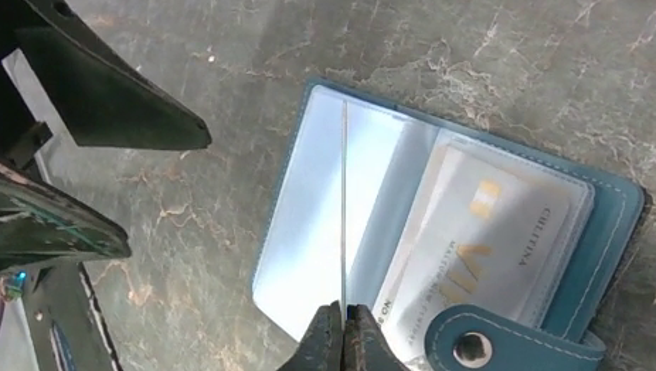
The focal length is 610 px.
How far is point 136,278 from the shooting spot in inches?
15.99

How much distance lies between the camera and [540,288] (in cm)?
16.8

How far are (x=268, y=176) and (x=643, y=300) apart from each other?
0.614 ft

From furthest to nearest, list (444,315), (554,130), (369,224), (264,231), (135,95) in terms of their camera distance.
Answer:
(264,231) → (135,95) → (369,224) → (554,130) → (444,315)

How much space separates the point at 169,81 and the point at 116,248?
20.7cm

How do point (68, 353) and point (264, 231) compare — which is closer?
point (264, 231)

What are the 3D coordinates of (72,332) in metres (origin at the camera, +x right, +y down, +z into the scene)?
(-0.202, 0.117, 0.483)

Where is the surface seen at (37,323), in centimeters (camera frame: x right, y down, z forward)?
(-26.0, 12.5, 54.7)

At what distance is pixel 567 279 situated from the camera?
0.165 m

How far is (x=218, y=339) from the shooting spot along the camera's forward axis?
0.314 meters

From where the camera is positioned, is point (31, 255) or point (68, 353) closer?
point (31, 255)

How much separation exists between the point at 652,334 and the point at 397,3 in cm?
15.6

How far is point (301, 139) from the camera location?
257 millimetres

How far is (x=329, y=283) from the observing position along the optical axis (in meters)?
0.230

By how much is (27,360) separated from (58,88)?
1.252 feet

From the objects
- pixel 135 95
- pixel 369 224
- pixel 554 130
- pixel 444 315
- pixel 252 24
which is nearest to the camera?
pixel 444 315

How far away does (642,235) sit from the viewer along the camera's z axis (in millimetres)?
158

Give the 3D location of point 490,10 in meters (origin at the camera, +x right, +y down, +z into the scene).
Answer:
(0.055, -0.058, 0.211)

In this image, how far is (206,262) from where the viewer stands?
0.335 meters

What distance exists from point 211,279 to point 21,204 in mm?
129

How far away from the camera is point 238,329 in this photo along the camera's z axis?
11.85 inches

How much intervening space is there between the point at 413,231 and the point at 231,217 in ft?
0.459
